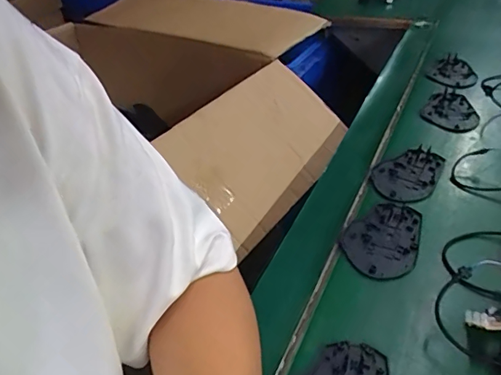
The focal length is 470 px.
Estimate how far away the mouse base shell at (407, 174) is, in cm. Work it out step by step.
Edges: (370, 173), (441, 173)
Actual size ~ 8.4 cm
Apparent size = 441 - 370 = 71 px
Depth = focal length * actual size / apparent size = 470 * 8.4 / 71 = 55.6 cm
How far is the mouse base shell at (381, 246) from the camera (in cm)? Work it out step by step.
Edges: (339, 241), (419, 241)
Actual size ~ 8.1 cm
Apparent size = 419 - 339 = 80 px
Depth = focal length * actual size / apparent size = 470 * 8.1 / 80 = 47.6 cm
